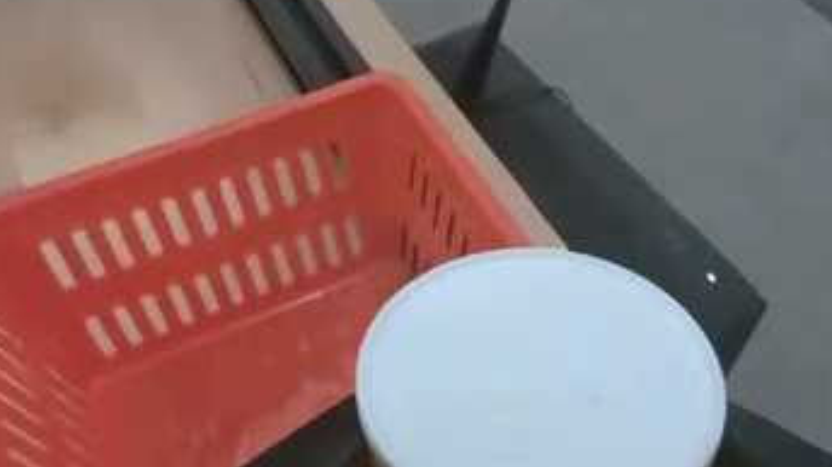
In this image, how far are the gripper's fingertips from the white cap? 2.1 centimeters
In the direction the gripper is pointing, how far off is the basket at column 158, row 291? 8.7 centimeters
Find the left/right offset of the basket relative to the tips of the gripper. 8.5 centimeters left
